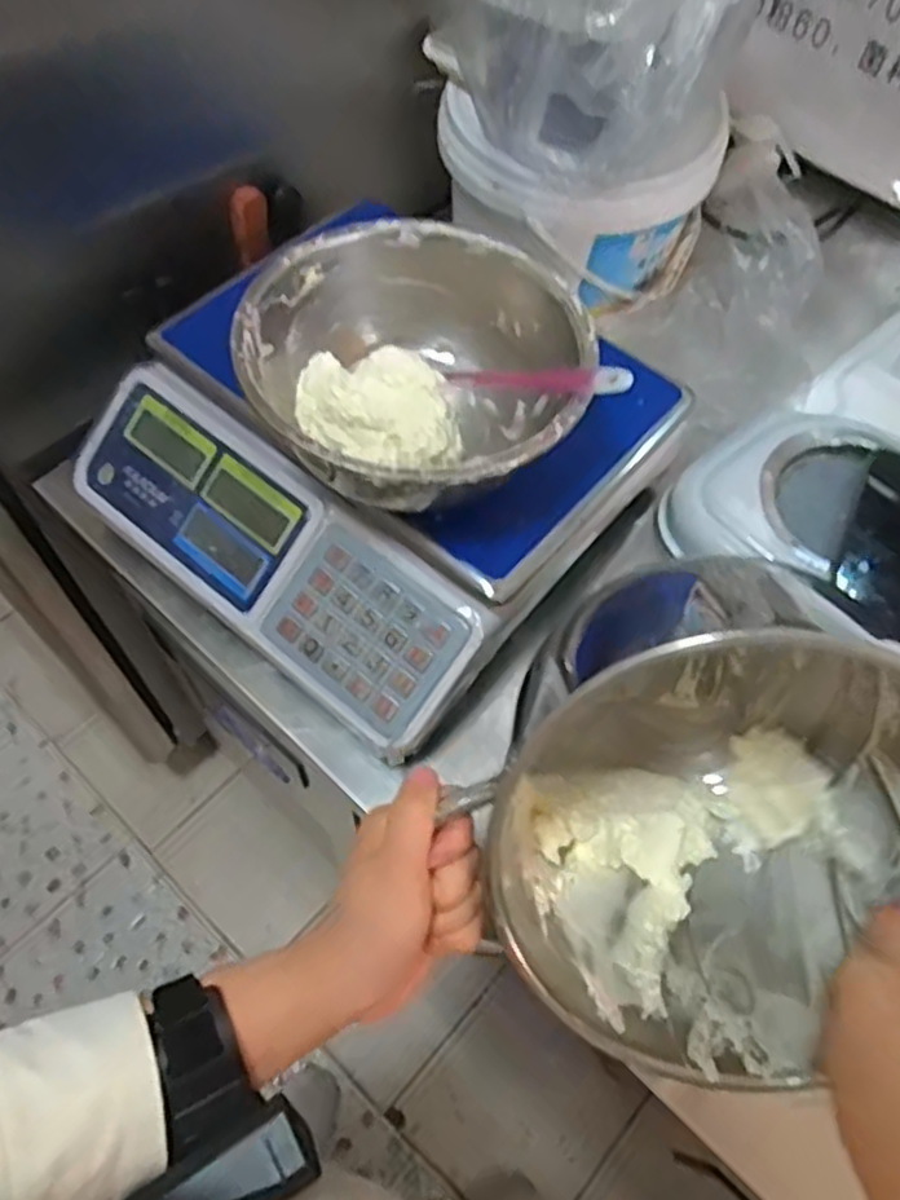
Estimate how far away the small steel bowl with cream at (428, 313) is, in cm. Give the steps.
Edges: (232, 361), (599, 361)
Real size ≈ 23.1 cm
Size in pixels = 599 - 232 = 367 px
Focal length ≈ 840 px
Depth = focal length × real size / size in pixels = 840 × 23.1 / 367 = 52.9 cm
